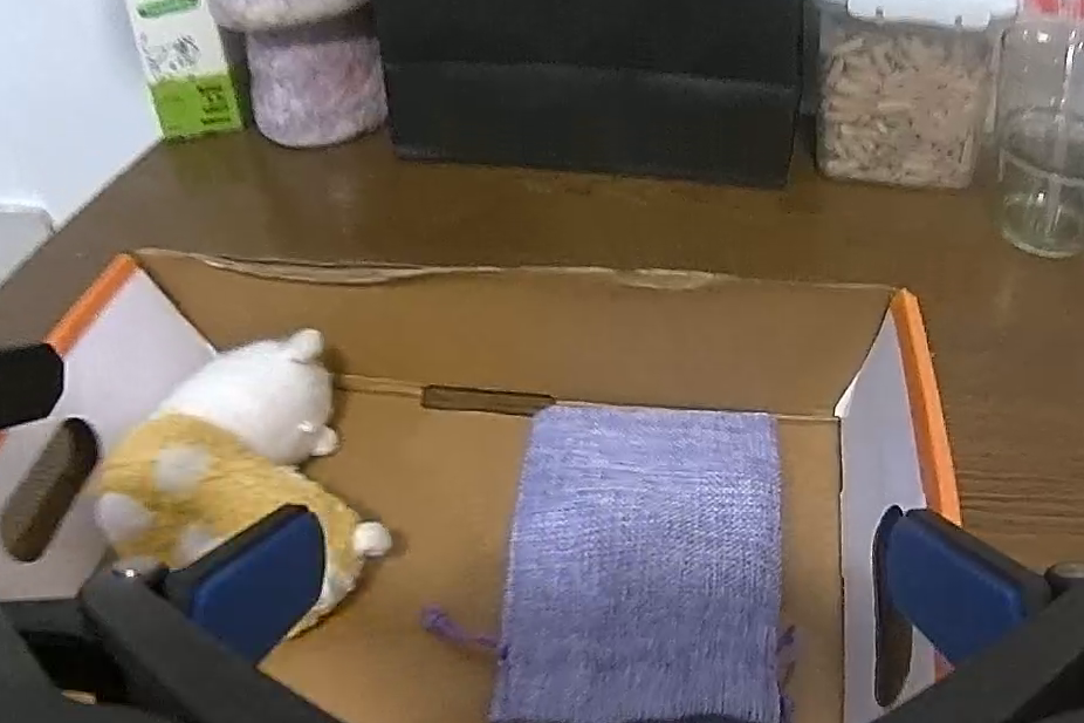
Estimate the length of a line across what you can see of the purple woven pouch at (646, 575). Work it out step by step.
Actual size ≈ 9.5 cm
Edge pixels: (505, 569), (782, 582)
Apparent size = √((782 - 505)² + (582 - 569)²) = 277 px
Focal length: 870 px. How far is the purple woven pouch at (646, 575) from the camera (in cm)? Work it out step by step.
Distance from the camera = focal length × actual size / apparent size = 870 × 9.5 / 277 = 29.8 cm
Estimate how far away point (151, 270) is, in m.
0.357
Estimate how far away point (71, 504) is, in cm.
29.0
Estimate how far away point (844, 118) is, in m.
0.478
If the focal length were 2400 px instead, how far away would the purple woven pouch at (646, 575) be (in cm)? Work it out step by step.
Distance from the camera = focal length × actual size / apparent size = 2400 × 9.5 / 277 = 82.3 cm
